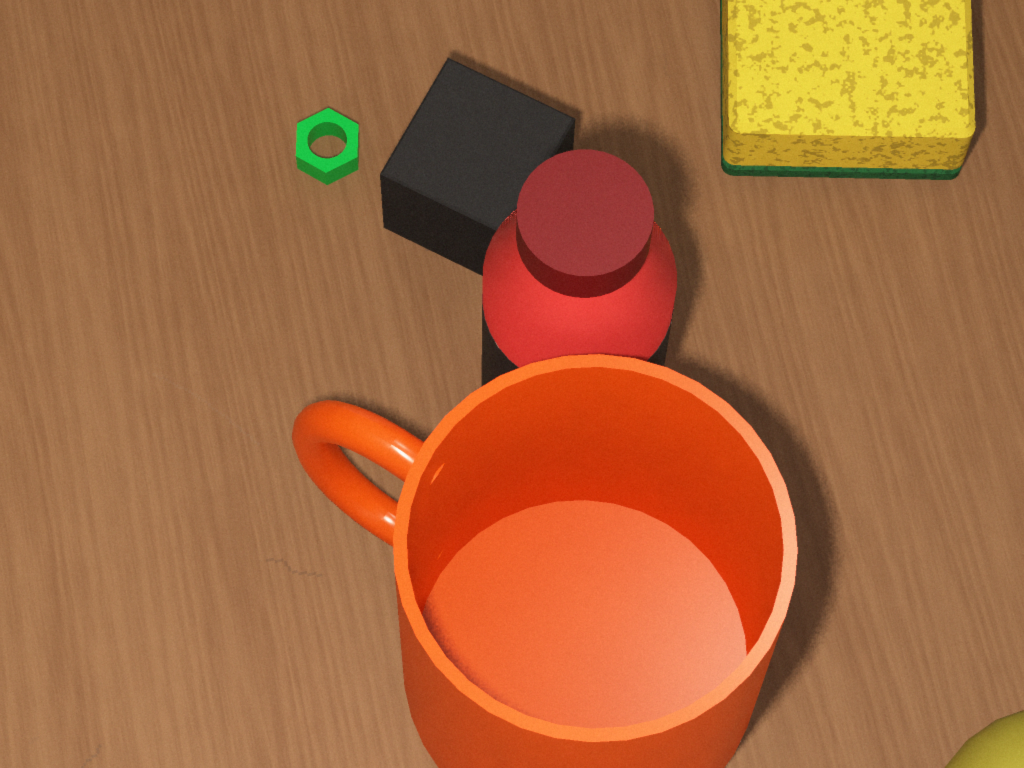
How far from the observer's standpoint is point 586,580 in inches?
31.11

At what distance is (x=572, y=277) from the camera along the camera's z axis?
0.69 metres

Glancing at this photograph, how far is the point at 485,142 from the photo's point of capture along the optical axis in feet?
2.61

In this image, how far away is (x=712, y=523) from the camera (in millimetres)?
767

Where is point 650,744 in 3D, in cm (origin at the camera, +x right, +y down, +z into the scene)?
(3.0, 7.8, 68.6)

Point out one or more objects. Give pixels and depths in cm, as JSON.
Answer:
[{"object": "mug", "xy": [574, 564], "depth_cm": 79.1}, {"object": "nut", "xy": [319, 129], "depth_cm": 83.0}]

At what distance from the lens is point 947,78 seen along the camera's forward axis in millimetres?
809

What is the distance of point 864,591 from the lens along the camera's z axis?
0.79 m

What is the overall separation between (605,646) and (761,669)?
3.63 inches

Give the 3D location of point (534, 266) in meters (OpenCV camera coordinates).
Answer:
(0.005, -0.026, 0.694)

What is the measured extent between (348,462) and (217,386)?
62 millimetres

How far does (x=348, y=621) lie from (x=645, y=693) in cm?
7.6

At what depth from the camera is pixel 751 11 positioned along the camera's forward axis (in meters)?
0.81

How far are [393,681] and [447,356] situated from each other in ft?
0.28

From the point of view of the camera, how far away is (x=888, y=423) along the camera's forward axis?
2.655 feet
